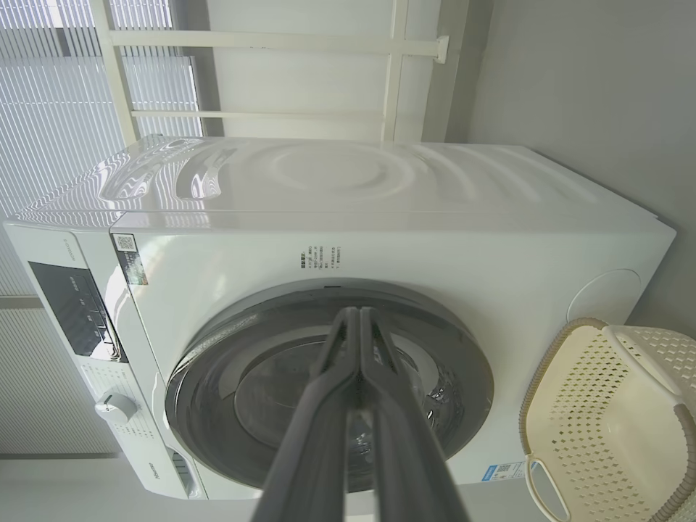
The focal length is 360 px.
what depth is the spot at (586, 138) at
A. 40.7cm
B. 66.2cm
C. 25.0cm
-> B. 66.2cm
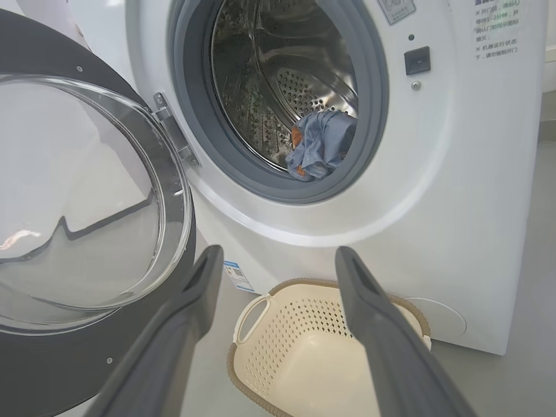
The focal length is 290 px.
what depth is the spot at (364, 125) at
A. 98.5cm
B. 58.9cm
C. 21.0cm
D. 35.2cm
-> D. 35.2cm
